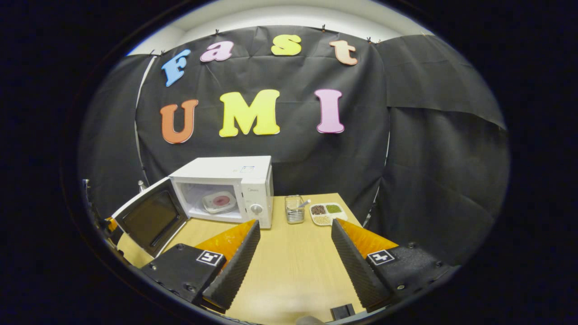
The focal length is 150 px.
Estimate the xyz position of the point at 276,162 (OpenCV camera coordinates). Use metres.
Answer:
(-0.081, -0.026, 0.873)

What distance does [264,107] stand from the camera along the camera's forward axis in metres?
0.779

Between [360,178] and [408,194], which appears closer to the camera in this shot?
[408,194]

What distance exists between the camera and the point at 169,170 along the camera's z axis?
769mm

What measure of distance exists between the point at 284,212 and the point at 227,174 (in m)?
0.334

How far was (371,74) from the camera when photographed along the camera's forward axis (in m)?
0.718

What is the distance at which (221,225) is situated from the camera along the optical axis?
1.750 feet

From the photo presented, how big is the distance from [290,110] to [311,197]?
581 millimetres

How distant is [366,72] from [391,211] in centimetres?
114.8

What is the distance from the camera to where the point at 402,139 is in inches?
28.24

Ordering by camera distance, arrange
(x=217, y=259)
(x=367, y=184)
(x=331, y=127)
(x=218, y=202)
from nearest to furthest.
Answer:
(x=217, y=259)
(x=218, y=202)
(x=331, y=127)
(x=367, y=184)

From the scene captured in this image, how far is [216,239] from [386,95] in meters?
1.209

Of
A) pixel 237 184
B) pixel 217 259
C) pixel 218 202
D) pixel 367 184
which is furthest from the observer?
pixel 367 184

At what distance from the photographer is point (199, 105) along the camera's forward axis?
2.208 feet

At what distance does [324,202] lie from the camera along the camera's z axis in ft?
2.419

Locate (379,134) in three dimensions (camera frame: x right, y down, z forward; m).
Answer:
(0.617, -0.250, 0.846)

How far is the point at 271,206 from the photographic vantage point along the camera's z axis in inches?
23.83

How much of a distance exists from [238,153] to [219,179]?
408mm

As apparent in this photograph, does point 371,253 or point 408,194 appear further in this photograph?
point 408,194

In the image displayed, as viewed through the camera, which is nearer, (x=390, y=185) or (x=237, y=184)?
(x=237, y=184)

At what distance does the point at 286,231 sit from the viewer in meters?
0.525

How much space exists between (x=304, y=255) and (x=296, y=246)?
0.055 meters

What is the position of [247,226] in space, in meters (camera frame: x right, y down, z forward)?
(-0.042, 0.068, 0.127)
